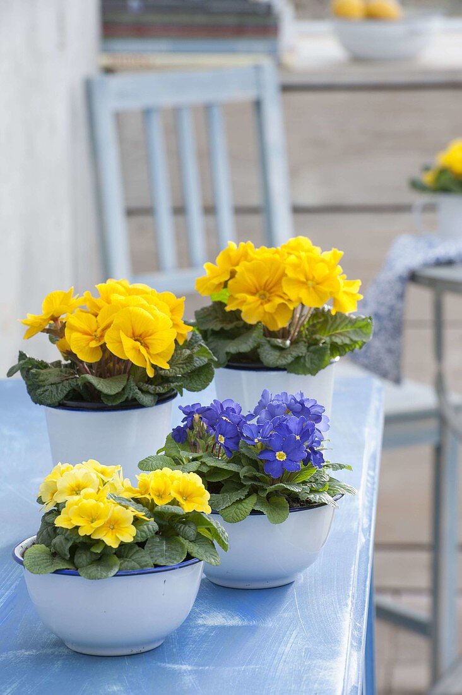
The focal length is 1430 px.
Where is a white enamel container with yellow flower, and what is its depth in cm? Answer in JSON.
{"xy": [117, 555], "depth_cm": 105.9}
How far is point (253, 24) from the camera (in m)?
2.457
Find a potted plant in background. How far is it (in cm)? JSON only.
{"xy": [261, 482], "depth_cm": 113.0}
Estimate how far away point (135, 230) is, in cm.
264.7
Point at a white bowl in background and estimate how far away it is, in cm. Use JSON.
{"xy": [387, 36], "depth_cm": 256.9}
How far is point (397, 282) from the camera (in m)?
2.100
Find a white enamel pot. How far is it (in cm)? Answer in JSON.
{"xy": [113, 605], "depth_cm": 105.3}
